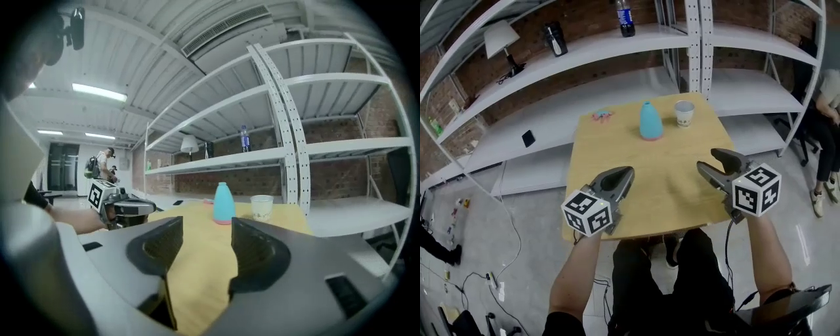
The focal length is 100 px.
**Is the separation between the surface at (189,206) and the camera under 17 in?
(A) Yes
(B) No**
(B)

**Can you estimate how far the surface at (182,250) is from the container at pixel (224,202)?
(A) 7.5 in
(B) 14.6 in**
(A)

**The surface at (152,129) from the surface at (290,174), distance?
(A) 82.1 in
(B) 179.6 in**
(A)

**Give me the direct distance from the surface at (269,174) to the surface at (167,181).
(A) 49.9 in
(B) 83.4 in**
(B)

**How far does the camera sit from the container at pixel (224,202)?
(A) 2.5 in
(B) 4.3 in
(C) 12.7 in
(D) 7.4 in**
(C)

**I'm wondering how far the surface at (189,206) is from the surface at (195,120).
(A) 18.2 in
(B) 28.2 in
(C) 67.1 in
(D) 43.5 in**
(B)

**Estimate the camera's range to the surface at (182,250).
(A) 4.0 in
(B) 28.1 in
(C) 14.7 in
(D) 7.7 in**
(D)

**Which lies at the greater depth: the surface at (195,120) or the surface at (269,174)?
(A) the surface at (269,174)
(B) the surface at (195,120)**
(A)

